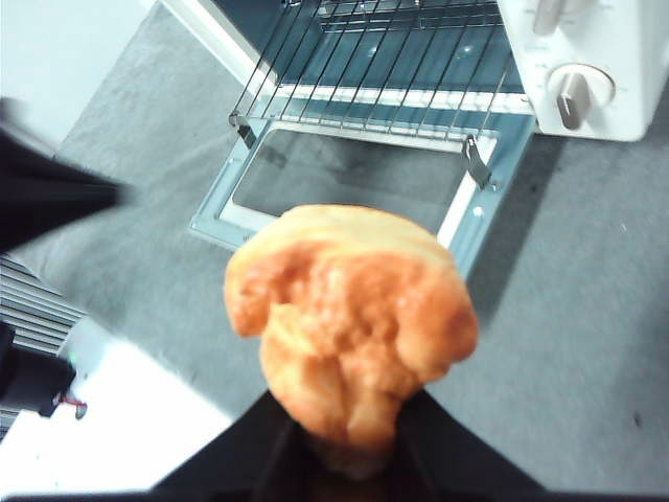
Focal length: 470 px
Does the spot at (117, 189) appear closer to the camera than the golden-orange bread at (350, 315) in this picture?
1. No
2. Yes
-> 1
